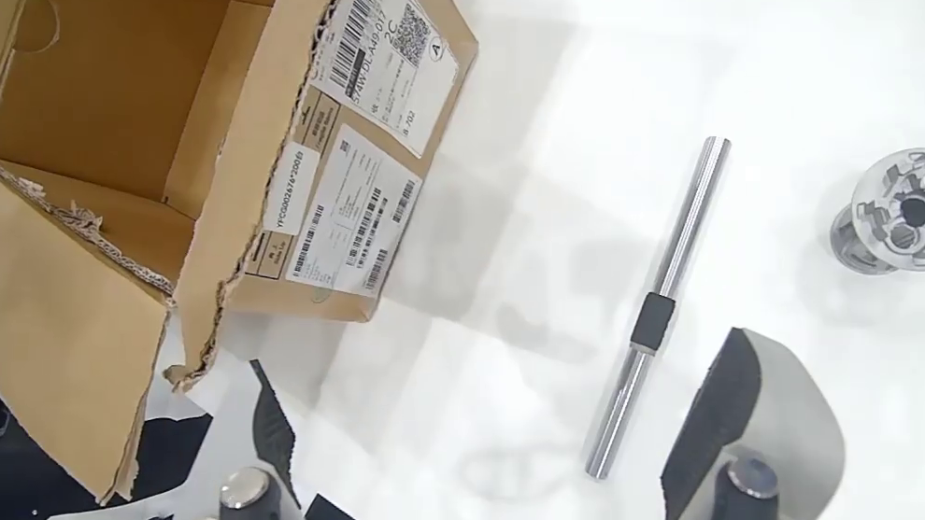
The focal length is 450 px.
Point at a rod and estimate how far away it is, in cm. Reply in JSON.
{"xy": [661, 309], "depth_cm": 27.8}
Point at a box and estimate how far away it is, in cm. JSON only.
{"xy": [111, 103], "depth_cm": 39.3}
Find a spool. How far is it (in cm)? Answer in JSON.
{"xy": [914, 210], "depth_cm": 20.6}
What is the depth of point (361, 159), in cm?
29.7
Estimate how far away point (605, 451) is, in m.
0.30
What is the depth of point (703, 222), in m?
0.29
